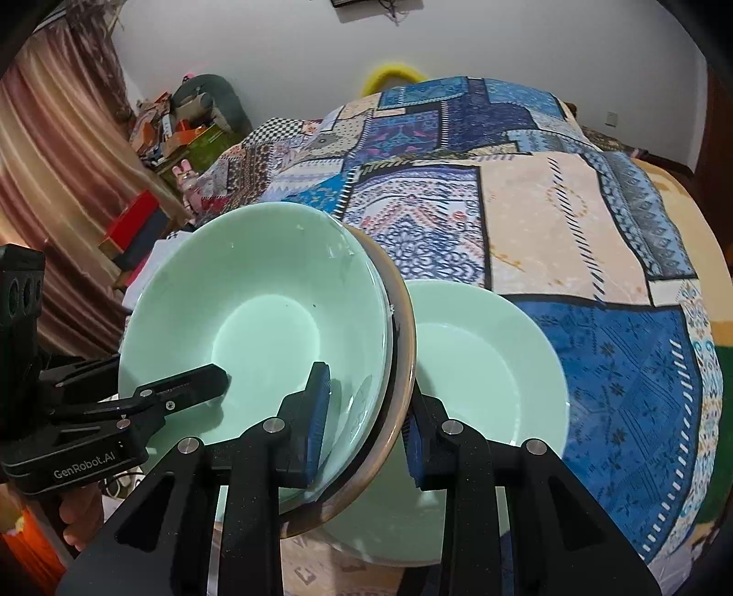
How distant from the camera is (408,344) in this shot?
89 mm

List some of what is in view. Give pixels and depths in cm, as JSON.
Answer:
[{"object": "patchwork bedspread", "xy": [573, 219], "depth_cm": 22.6}]

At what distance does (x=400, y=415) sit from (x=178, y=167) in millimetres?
1190

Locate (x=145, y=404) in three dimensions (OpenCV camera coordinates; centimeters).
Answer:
(-9.6, 4.5, 9.5)

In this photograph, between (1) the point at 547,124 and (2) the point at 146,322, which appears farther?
(1) the point at 547,124

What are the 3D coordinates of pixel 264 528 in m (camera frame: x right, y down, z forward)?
(-0.019, 0.046, 0.042)

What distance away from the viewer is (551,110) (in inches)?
17.06

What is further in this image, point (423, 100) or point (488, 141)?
point (423, 100)

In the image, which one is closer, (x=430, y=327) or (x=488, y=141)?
(x=430, y=327)

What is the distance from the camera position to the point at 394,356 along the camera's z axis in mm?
89

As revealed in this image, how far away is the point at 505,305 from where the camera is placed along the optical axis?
0.562 ft

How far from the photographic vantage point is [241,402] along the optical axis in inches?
5.38

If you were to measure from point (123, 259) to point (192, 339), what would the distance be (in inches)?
39.94

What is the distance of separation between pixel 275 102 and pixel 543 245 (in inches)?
66.99

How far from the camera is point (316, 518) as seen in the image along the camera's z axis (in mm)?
70

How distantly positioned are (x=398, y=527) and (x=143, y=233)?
1168 millimetres

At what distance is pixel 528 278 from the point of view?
201mm

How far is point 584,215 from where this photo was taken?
0.738 ft
